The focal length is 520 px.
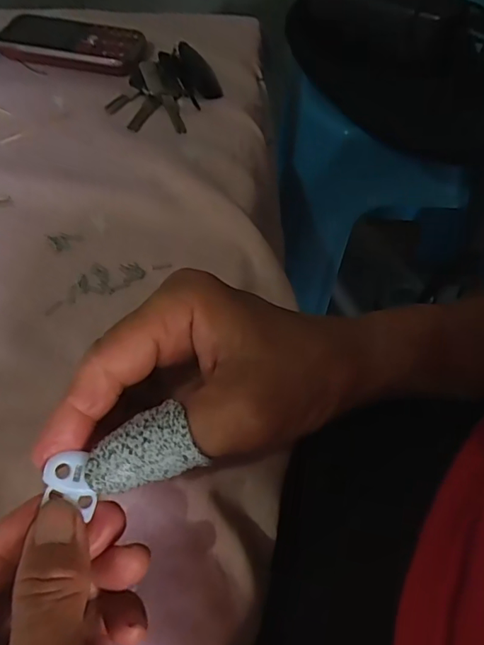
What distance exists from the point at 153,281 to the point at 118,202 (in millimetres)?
67

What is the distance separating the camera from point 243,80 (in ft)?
1.423

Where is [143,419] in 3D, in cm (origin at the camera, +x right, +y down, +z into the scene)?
(-3.4, 3.4, 18.3)

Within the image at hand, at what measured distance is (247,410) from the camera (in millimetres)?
181

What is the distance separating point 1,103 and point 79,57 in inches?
2.95

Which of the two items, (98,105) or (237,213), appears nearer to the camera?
(237,213)

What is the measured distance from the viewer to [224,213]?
33.1cm

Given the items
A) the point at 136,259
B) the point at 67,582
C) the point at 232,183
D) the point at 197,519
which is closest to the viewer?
the point at 67,582

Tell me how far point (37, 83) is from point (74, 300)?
0.229 metres

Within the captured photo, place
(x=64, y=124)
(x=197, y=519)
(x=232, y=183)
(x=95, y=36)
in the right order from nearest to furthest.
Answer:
1. (x=197, y=519)
2. (x=232, y=183)
3. (x=64, y=124)
4. (x=95, y=36)

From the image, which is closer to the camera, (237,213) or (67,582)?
(67,582)

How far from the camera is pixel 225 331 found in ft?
0.643

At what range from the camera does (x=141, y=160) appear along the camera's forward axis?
14.27 inches

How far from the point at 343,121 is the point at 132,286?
0.763ft

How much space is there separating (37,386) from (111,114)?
0.232 metres

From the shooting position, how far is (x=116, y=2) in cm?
69.5

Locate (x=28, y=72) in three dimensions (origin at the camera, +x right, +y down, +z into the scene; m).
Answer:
(-0.176, -0.206, 0.432)

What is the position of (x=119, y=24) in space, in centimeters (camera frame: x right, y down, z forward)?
(-10.6, -25.8, 45.3)

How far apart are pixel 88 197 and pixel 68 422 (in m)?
0.201

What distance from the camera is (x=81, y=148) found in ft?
1.239

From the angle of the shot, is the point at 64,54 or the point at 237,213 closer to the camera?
the point at 237,213

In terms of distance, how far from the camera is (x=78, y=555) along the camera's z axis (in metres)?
0.170

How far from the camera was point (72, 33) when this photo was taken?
44.4 cm
